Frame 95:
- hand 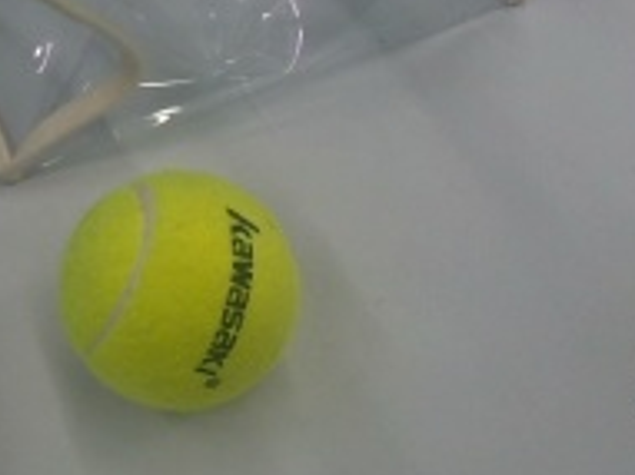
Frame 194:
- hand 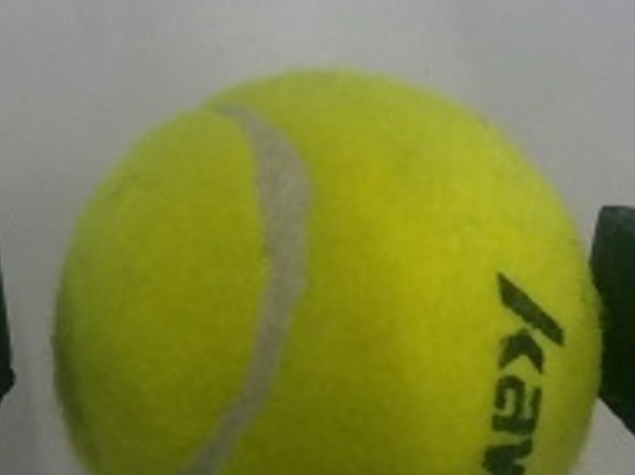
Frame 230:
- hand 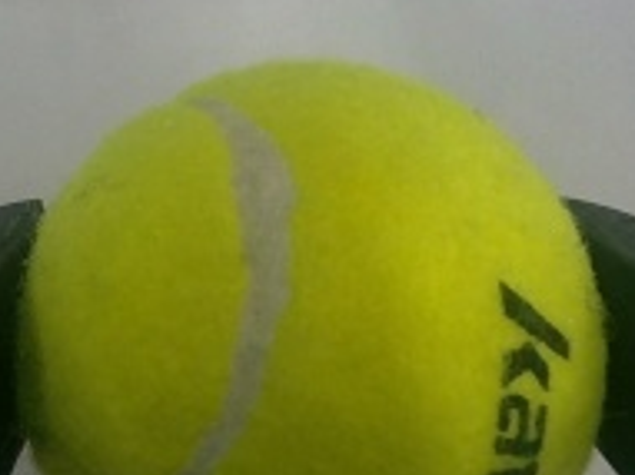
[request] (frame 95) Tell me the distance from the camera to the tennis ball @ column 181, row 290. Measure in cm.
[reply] 17.1 centimetres.
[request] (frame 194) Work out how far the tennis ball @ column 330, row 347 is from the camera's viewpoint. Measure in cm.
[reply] 6.5 centimetres.
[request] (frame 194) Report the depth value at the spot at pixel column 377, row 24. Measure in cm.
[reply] 13.9 centimetres.
